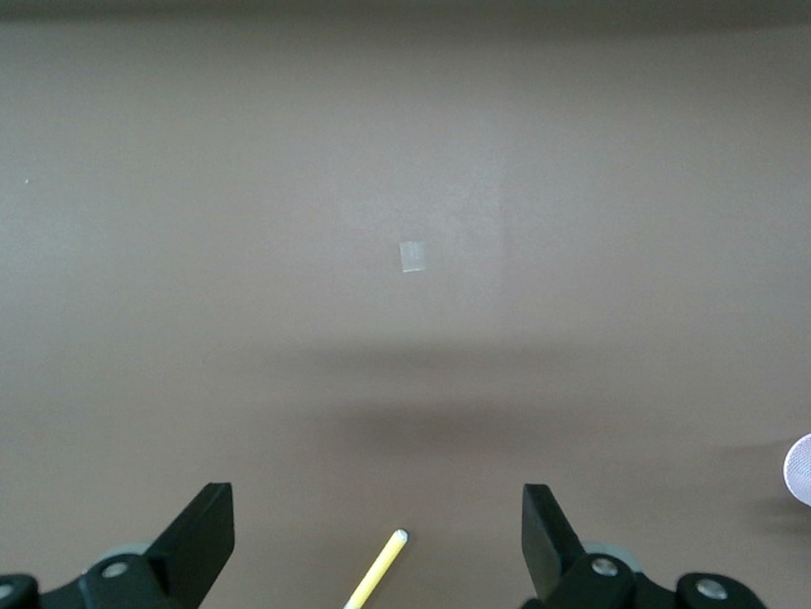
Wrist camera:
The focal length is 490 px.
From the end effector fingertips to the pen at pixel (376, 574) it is 16.7 in.
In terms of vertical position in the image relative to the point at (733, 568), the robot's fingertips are further up.
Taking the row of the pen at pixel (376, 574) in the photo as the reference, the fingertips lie above it.
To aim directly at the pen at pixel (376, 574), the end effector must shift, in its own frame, down.
